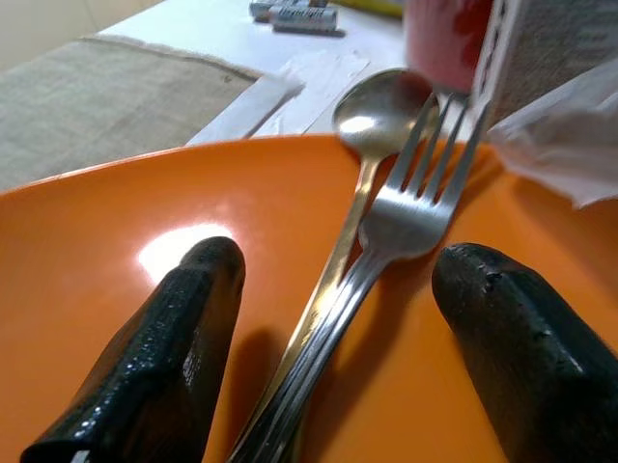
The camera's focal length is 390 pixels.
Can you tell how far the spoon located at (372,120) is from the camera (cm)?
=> Roughly 14.9cm from the viewpoint.
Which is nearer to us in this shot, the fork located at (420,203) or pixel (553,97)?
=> pixel (553,97)
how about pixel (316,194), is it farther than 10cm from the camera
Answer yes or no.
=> Yes
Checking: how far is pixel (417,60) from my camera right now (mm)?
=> Pixel (417,60) sits about 200mm away.
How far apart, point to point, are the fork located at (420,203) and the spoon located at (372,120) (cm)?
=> Estimated: 4.3cm.
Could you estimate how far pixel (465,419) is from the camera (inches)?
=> Looks like 3.4in.
